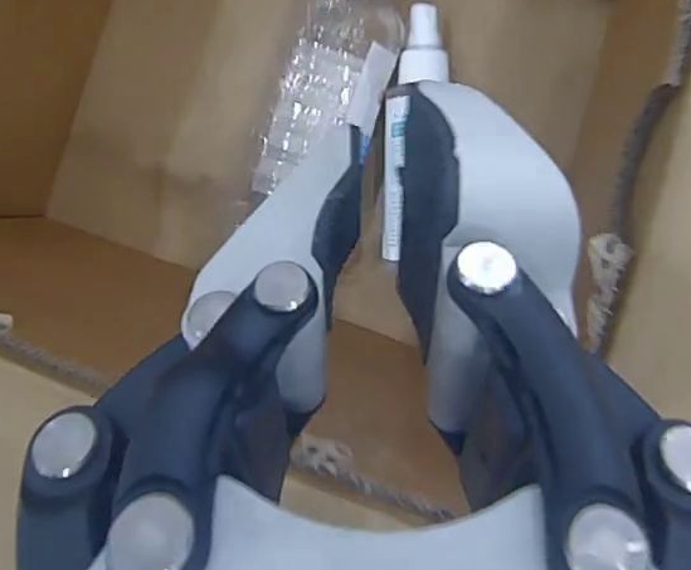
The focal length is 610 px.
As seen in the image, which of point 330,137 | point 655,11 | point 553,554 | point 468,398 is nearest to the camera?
point 553,554

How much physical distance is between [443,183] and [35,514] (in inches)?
2.78

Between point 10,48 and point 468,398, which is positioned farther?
point 10,48

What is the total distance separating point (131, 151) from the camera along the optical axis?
1.217 feet

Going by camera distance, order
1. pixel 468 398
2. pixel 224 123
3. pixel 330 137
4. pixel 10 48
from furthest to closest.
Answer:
pixel 224 123 → pixel 10 48 → pixel 330 137 → pixel 468 398

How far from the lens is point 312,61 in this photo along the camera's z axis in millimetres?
294

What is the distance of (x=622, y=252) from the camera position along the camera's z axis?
0.174 m

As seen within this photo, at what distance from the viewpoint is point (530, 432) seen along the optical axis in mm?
77

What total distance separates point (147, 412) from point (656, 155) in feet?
0.508

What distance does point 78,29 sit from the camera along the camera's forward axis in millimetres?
344

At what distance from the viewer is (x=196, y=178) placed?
0.365 metres

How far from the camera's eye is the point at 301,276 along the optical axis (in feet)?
0.300

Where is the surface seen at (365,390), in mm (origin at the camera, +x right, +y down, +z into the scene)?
(7, 43, 271)

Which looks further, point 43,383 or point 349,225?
point 43,383

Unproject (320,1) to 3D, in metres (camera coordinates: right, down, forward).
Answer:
(-0.017, -0.147, 0.301)

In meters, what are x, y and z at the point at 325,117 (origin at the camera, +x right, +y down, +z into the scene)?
(-0.013, -0.081, 0.295)

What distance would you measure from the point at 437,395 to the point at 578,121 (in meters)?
0.263

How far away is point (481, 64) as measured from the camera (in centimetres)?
32.0

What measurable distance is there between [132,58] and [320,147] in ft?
0.974

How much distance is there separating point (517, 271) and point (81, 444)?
6.0 centimetres

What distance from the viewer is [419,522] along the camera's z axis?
0.192 meters

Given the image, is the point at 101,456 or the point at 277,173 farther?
the point at 277,173
